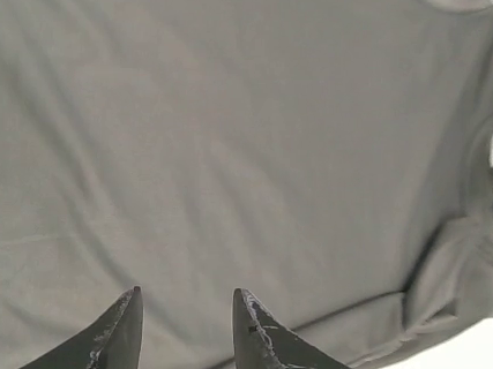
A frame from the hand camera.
Operator: Where along the depth axis is the grey cloth @ (193, 133), counting from the camera (mm)? Tell me briefly.
Robot: It's 333 millimetres away.
